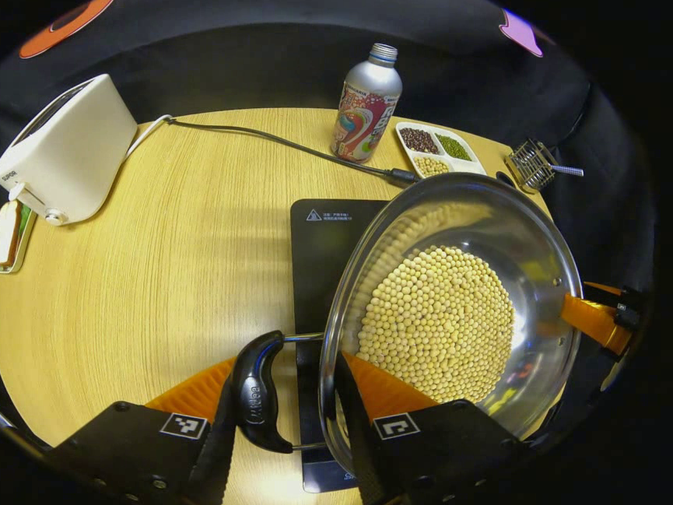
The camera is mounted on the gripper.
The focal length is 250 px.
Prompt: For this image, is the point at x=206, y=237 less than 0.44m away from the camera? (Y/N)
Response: Y

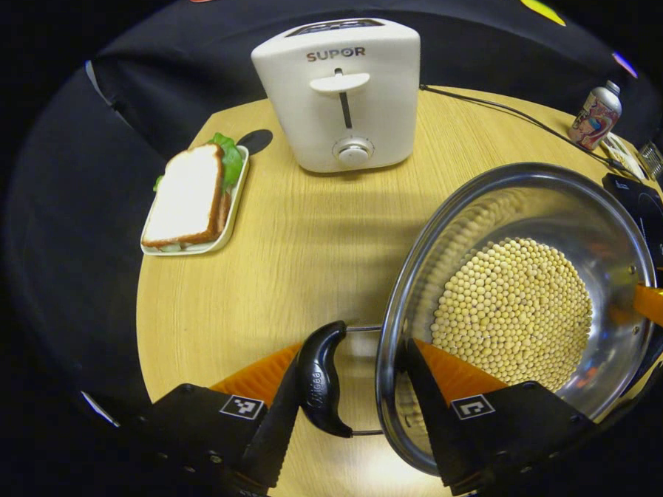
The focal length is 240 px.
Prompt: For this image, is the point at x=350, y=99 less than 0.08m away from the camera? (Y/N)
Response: N

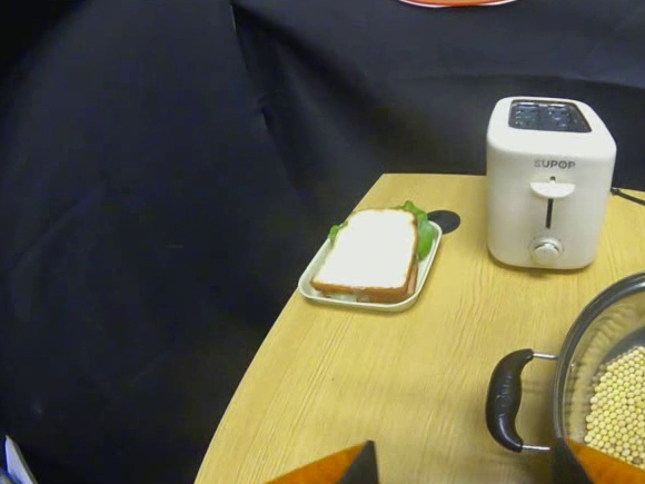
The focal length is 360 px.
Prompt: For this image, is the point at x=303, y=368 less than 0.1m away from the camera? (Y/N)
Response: N

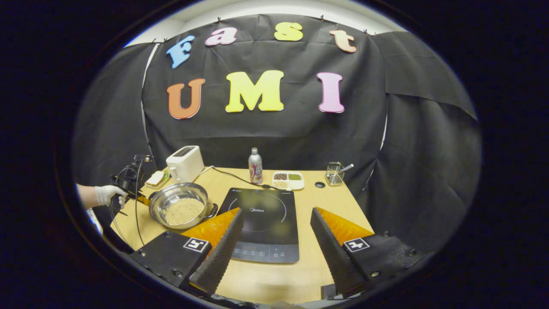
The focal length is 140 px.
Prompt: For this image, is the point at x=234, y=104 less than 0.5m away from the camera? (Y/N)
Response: N

